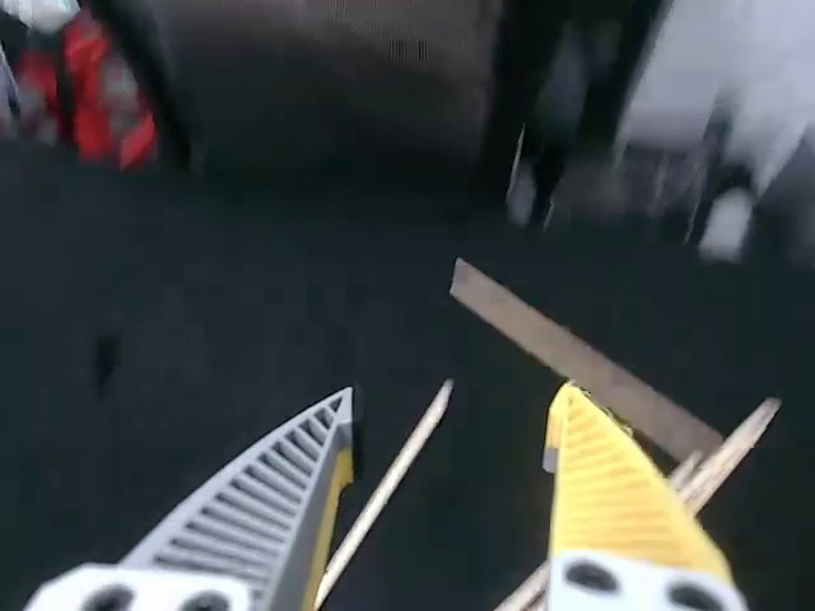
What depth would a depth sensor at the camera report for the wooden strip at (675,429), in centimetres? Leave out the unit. 33
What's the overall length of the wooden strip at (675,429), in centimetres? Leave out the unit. 18
